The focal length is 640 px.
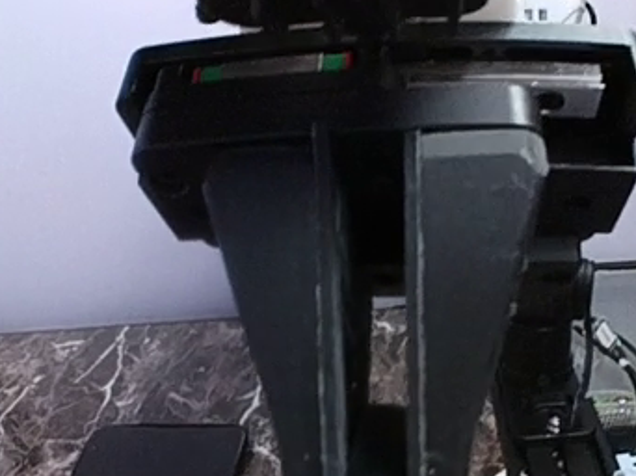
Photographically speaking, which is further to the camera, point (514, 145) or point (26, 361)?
point (26, 361)

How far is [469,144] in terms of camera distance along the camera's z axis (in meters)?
0.096

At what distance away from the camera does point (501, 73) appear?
10.9 centimetres

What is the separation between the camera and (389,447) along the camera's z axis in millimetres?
98

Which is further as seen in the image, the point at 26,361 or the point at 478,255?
the point at 26,361

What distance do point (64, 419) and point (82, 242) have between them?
27.9 centimetres

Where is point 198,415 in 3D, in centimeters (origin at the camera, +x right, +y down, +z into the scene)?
(-11.3, 16.0, 56.8)

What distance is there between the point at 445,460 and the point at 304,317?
0.030 m

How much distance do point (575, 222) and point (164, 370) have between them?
1.891ft

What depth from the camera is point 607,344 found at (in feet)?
1.778

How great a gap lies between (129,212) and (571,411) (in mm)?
561

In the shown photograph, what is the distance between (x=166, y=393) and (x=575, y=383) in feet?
1.271

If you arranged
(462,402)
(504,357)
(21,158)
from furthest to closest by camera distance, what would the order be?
1. (21,158)
2. (504,357)
3. (462,402)

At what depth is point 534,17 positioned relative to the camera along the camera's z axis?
0.409 meters

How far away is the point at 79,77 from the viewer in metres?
0.715

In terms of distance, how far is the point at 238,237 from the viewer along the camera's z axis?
10.1cm

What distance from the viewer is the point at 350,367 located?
10.3cm

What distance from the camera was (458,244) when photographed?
0.093 m

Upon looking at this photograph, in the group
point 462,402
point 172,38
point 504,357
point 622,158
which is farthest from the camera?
point 172,38

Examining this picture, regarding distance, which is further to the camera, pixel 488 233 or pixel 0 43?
pixel 0 43

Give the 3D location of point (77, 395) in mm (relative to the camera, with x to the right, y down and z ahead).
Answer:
(-256, 156, 625)

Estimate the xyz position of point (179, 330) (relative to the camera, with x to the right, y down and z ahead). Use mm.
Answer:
(-160, 102, 719)

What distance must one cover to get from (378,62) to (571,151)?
0.043 m
